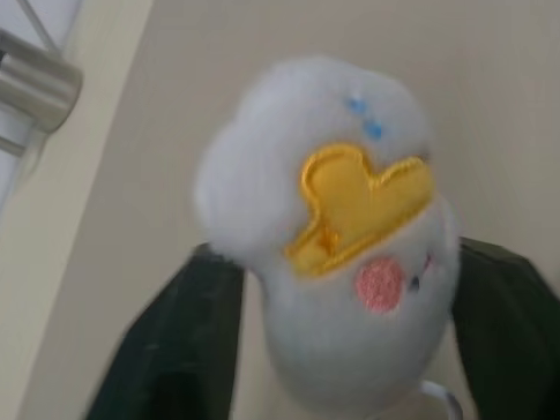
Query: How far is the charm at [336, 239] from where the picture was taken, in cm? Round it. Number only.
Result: 8
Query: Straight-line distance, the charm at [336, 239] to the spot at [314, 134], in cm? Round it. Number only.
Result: 2
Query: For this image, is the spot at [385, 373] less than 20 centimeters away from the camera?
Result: yes
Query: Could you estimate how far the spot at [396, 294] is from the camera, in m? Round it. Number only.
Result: 0.08
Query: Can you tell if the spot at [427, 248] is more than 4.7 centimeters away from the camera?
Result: yes
